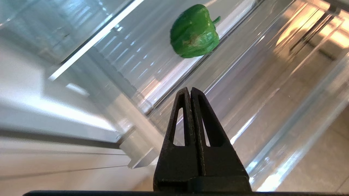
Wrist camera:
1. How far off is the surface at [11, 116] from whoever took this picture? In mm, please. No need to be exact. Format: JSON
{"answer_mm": 194}
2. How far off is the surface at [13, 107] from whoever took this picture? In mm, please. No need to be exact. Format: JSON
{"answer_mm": 194}
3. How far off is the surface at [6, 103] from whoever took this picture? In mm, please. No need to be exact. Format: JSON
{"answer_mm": 187}
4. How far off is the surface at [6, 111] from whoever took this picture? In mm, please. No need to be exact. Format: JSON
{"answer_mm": 190}
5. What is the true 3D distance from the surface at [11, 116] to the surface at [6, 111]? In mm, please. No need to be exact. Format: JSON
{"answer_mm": 7}
